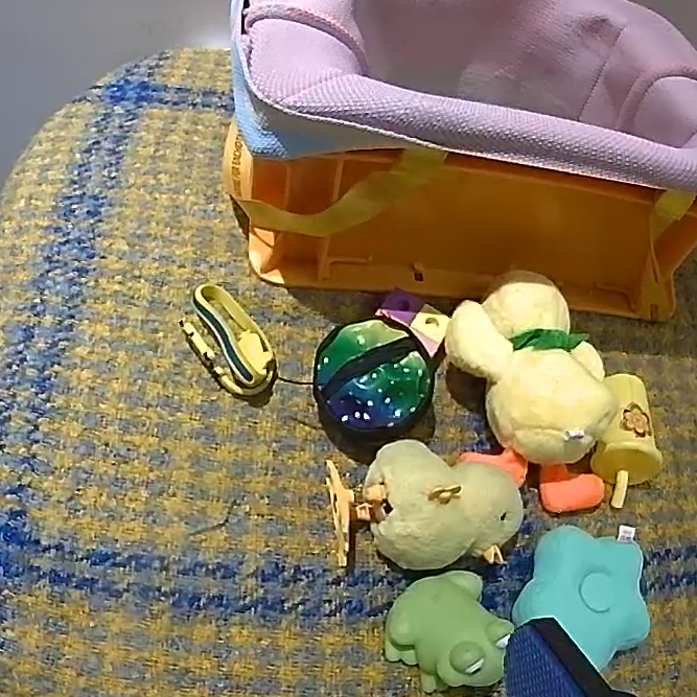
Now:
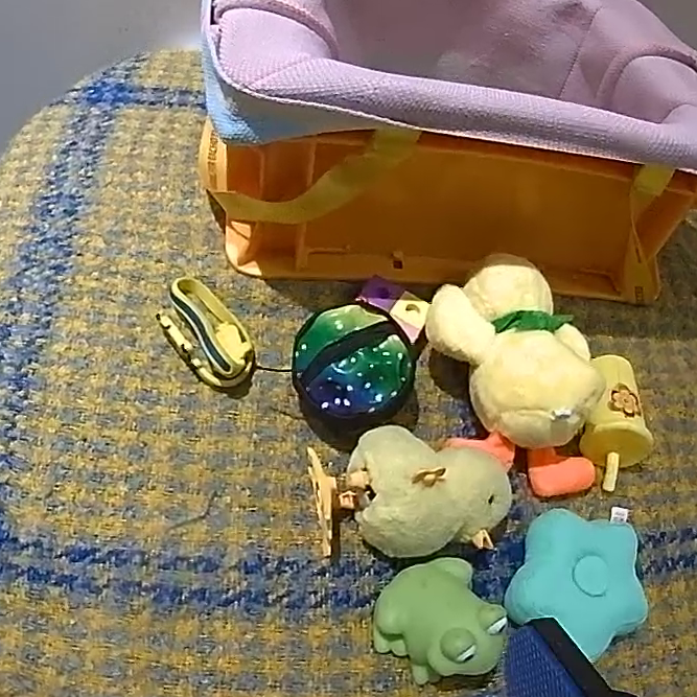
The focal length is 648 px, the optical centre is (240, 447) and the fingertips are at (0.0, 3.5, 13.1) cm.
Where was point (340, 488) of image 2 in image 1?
[356, 500]
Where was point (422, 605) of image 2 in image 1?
[433, 617]
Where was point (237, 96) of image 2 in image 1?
[268, 111]
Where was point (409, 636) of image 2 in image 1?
[419, 647]
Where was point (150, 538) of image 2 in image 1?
[170, 544]
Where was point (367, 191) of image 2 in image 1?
[391, 207]
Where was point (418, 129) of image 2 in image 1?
[446, 149]
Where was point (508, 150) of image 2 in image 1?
[533, 173]
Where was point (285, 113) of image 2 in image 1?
[315, 130]
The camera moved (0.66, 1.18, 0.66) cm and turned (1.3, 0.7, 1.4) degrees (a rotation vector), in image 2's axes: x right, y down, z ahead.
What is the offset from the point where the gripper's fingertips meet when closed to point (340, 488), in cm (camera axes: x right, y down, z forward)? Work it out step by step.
In image 1: (356, 500)
Lens distortion: small
With the camera's turn undone = (356, 500) rotated by (-1.3, -0.7, -1.4) degrees = (350, 512)
Disparity in y = 512 - 488 = 24 px
Pixels from centre = 512 - 447 = 65 px
Depth = (focal length * move down - pixels from centre * move ahead) / disparity = (648 * 1.18 - 65 * 0.66) / 24 = (764.64 - 42.9) / 24 = 721.74 / 24 = 30.1 cm
Right of the camera = (x - centre x) * depth / focal length = (340 - 240) * 30.1 / 648 = 4.6 cm
Down from the camera = (y - centre y) * depth / focal length = (488 - 447) * 30.1 / 648 = 1.9 cm
From the fingertips = (right, down, depth) - fingertips = (4.6, 1.9, 30.1) - (0.0, 3.5, 13.1) = (4.6, -1.6, 17.0) cm
Is that point where the fingertips would close? no
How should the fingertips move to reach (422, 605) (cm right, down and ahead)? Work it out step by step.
In image 1: (433, 617)
Lens distortion: too large to triangulate
Estimated depth: about 26.9 cm
Right of the camera: about 7.9 cm
Down from the camera: about 6.9 cm
From the fingertips = (right, down, depth) - fingertips = (7.9, 6.9, 26.9) - (0.0, 3.5, 13.1) = (7.9, 3.4, 13.8) cm
Is that point where the fingertips would close? no
